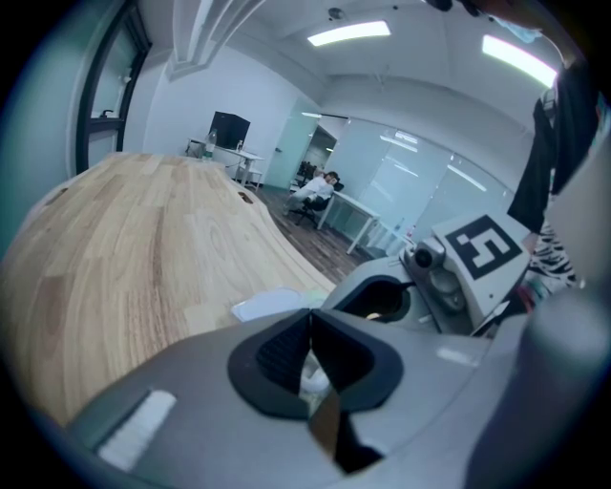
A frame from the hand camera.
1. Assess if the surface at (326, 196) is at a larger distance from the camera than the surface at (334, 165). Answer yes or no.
no
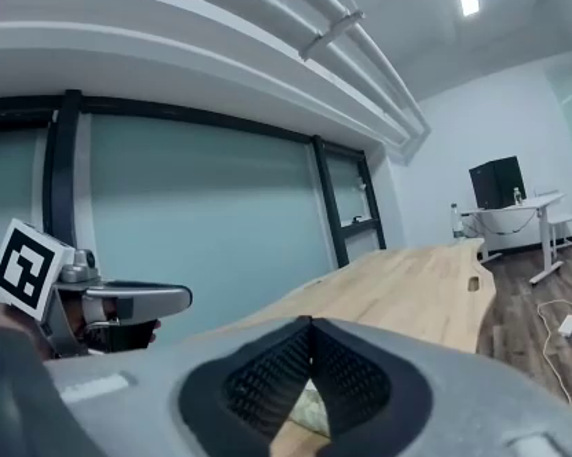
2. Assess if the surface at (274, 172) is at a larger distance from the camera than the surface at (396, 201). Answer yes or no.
no
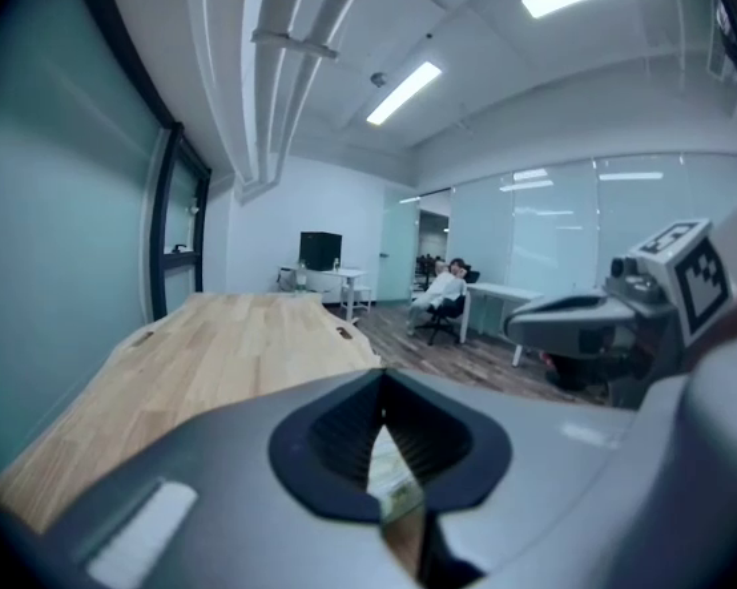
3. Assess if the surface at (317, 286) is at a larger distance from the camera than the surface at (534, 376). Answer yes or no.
yes
